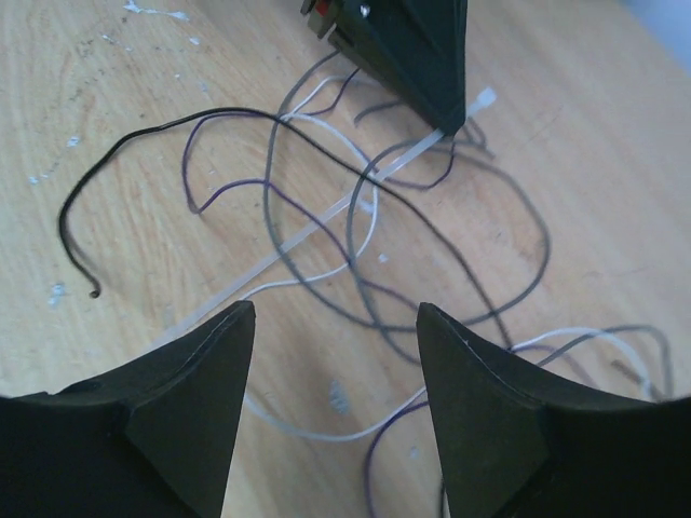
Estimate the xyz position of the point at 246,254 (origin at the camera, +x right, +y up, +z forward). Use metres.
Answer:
(-0.055, 0.004, 0.230)

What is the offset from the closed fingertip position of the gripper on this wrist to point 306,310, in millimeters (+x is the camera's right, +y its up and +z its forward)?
(-17, -8, 78)

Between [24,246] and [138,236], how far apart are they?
49mm

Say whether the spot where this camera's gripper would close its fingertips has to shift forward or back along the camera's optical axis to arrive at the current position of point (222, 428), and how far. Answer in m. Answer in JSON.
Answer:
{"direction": "back", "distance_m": 0.038}

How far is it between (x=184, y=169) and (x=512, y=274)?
0.704ft

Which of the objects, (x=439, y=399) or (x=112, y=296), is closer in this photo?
(x=439, y=399)

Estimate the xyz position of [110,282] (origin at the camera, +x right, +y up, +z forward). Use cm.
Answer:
(-11.5, -1.0, 20.3)

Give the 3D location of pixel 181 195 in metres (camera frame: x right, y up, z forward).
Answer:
(-0.091, 0.036, 0.232)

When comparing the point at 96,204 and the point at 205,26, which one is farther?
the point at 205,26

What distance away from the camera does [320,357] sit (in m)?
0.219

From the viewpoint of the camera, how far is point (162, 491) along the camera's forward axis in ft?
0.244

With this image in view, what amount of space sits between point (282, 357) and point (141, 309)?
0.235ft

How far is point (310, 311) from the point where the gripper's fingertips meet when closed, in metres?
0.081

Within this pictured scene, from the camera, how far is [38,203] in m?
0.208

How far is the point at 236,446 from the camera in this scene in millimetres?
191

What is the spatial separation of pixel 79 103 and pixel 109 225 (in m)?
0.080

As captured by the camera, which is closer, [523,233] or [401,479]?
[401,479]

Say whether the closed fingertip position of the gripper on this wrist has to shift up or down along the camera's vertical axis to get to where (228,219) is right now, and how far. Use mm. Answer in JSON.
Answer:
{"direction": "up", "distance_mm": 41}

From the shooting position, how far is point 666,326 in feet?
0.995

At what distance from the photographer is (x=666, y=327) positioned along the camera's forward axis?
0.994 ft

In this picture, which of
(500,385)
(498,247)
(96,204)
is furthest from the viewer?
(498,247)

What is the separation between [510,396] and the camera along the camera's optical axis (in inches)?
2.84

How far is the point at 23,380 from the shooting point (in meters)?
0.177

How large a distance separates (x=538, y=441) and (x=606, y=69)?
48.4cm

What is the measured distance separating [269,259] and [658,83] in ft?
1.526

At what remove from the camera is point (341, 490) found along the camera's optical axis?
19.7cm

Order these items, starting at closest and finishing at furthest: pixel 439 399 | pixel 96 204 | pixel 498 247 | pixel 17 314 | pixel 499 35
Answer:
pixel 439 399
pixel 17 314
pixel 96 204
pixel 498 247
pixel 499 35
